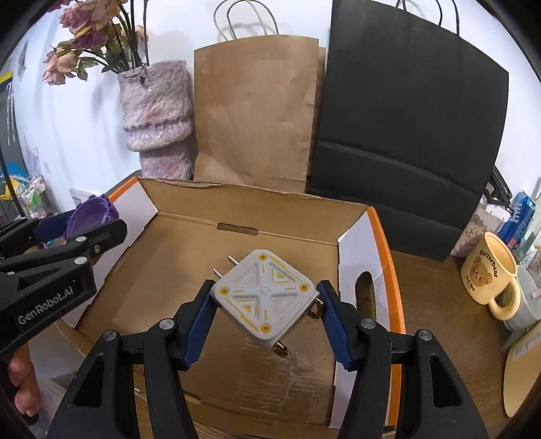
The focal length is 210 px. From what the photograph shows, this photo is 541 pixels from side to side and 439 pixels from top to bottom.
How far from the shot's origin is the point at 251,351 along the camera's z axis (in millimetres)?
160

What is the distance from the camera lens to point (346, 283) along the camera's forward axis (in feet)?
0.66

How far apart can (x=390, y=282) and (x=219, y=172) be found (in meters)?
0.29

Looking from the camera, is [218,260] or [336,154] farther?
[218,260]

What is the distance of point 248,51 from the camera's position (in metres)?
0.21

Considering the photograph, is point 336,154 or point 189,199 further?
point 189,199

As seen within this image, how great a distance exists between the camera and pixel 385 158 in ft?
0.66

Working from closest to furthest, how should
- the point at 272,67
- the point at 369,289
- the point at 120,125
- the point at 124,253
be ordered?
the point at 369,289 → the point at 272,67 → the point at 124,253 → the point at 120,125

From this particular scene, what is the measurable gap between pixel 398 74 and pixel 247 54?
195 millimetres

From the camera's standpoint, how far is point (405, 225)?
23.7cm

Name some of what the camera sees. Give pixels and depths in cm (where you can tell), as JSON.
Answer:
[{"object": "box floor", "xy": [189, 270], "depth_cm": 22.4}, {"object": "yellow bear mug", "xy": [494, 277]}, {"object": "purple lid", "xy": [90, 215], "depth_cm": 12.4}, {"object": "wooden table", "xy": [436, 304], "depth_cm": 18.8}]

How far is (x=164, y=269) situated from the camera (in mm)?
221

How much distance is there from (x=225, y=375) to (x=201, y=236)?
176mm

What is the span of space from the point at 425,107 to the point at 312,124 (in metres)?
0.15

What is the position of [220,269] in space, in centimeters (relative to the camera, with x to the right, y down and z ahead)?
(-5.3, 4.6, 22.9)

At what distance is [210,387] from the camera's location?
5.17 inches

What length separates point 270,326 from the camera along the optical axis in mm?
83

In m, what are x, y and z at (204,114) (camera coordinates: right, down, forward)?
(-0.103, -0.186, 0.290)
